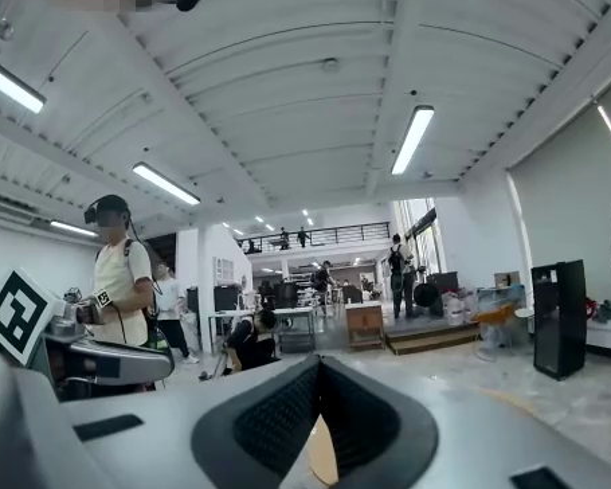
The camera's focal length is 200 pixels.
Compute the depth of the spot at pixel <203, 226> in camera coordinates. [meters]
4.18 m
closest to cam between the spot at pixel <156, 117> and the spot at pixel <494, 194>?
The spot at pixel <156, 117>
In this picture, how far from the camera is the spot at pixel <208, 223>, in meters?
4.13 m
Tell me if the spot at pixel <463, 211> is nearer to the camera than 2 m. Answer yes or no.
No
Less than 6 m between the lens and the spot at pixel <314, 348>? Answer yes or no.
Yes
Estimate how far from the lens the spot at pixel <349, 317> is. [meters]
3.06 m
